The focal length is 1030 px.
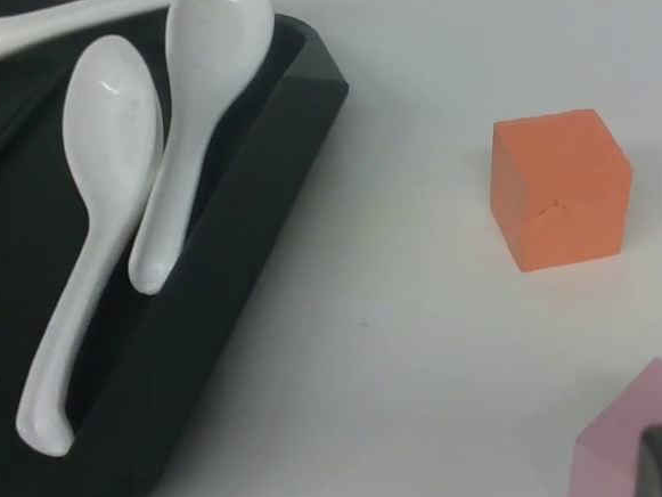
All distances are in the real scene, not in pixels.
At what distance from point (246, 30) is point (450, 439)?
18.6 centimetres

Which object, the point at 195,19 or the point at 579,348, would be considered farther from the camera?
the point at 195,19

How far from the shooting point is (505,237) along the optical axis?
32.5cm

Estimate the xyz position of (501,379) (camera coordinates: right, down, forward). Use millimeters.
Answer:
(48, 36, 285)

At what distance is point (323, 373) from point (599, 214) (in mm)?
93

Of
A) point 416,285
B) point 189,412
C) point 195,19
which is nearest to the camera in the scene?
point 189,412

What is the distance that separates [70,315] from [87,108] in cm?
9.8

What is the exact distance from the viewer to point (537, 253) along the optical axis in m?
0.309

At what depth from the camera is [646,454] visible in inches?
3.98

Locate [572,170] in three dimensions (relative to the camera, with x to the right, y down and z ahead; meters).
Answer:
(0.069, -0.022, 0.291)

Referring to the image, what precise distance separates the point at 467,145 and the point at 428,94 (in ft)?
0.126

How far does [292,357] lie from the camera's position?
302 mm

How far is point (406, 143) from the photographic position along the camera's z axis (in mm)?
374

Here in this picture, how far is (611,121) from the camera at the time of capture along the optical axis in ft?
1.208

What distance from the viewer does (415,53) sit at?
16.51 inches

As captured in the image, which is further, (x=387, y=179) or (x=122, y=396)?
(x=387, y=179)

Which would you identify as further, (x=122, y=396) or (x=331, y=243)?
(x=331, y=243)

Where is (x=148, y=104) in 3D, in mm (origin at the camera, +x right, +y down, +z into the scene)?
(-62, -49, 358)

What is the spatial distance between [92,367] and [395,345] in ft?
0.281

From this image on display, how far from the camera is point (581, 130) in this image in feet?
0.988

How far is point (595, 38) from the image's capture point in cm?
41.0

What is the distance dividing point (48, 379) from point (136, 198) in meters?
0.082

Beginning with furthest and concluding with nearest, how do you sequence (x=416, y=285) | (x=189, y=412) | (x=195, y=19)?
(x=195, y=19) → (x=416, y=285) → (x=189, y=412)
